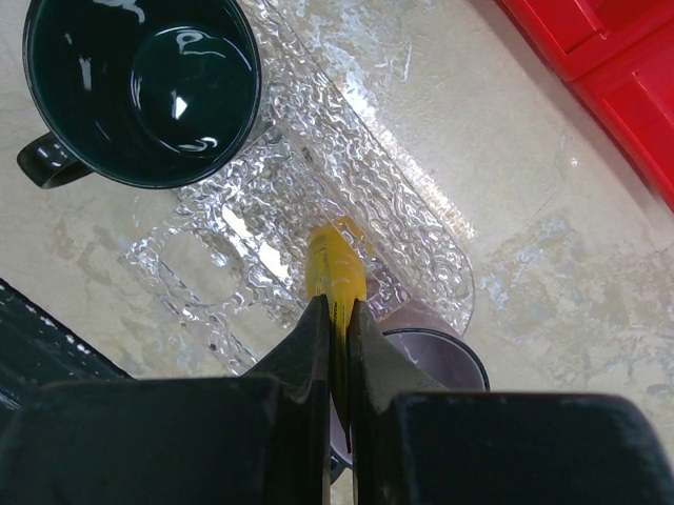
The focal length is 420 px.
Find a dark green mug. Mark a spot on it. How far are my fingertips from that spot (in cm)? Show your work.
Where the fingertips would meet: at (341, 308), depth ~ 14.9 cm
Dark green mug: at (145, 86), depth ~ 22.6 cm
Forward = object depth - fingertip depth = 22.6 - 14.9 = 7.7 cm
Right of the fingertips ~ -10.9 cm
Down from the fingertips ~ -11.3 cm
Distance = sqrt(forward**2 + right**2 + down**2) = sqrt(7.7**2 + (-10.9)**2 + (-11.3)**2) = 17.5 cm
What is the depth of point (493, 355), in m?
0.31
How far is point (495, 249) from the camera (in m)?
0.29
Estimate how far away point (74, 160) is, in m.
0.18
